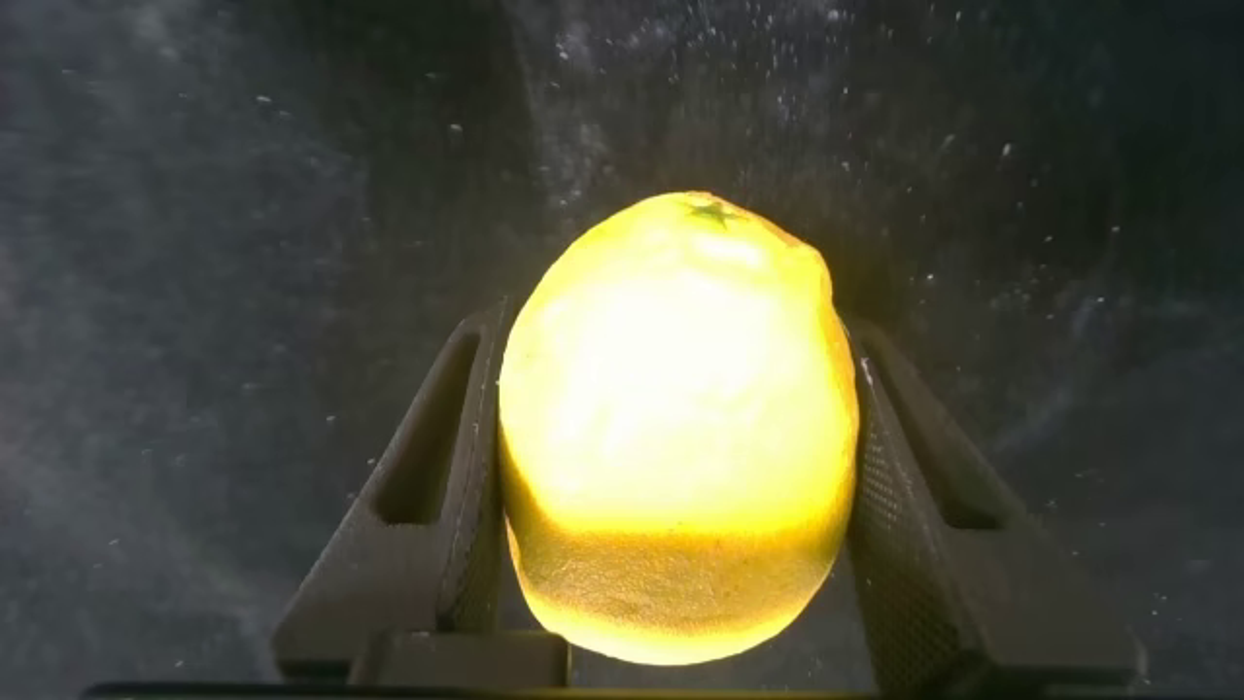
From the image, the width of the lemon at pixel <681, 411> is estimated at 2.3 in.
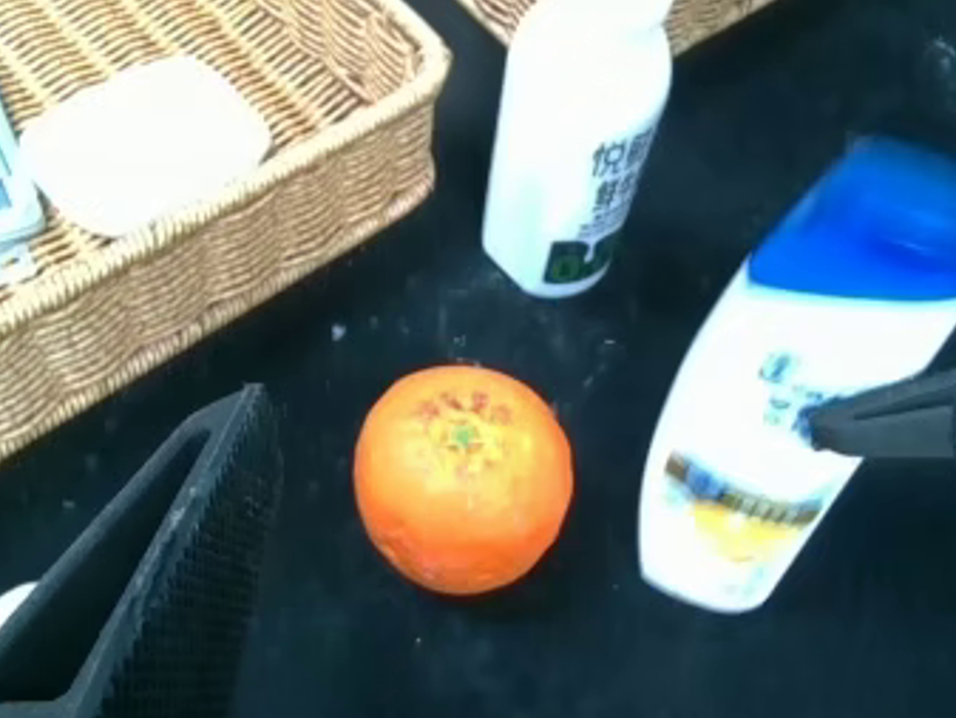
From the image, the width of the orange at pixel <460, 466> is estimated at 2.6 in.
